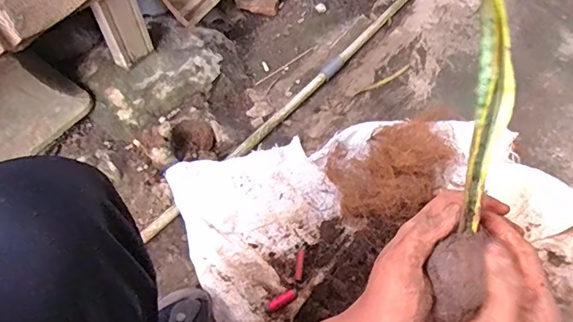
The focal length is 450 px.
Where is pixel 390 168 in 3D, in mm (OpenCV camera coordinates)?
(190, 14, 806)

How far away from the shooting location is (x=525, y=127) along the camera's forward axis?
958mm

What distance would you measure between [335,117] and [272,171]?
0.702 ft

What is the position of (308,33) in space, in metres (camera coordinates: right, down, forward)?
(0.058, -0.324, 1.137)

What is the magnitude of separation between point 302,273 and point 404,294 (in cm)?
48.5

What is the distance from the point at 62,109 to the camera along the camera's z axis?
0.905 metres

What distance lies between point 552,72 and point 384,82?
418 mm

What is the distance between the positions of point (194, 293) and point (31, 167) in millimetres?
467

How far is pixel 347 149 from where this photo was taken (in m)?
0.916

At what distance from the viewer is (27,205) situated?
1.208 ft

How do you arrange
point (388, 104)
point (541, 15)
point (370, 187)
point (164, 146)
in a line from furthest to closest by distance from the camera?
point (541, 15) → point (388, 104) → point (164, 146) → point (370, 187)

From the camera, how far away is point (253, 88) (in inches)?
40.75

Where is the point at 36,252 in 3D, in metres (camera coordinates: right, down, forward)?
(-0.198, 0.073, 0.375)

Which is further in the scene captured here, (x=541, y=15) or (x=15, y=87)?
(x=541, y=15)

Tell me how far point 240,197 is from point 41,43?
47.4 cm

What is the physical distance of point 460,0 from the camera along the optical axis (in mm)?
1191

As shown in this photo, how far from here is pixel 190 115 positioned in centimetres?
91.2

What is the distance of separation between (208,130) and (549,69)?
827mm

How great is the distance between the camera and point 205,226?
2.697 feet

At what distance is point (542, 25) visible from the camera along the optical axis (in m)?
1.126

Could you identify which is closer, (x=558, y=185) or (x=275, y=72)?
(x=558, y=185)

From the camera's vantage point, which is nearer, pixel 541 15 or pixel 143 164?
pixel 143 164

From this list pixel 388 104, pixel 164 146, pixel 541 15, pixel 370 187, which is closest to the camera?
pixel 370 187
